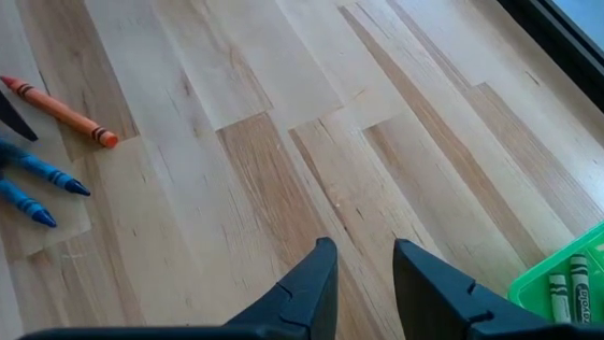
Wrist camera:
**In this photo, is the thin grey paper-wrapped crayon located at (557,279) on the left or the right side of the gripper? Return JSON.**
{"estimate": "right"}

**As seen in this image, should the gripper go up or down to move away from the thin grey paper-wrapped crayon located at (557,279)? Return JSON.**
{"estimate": "up"}

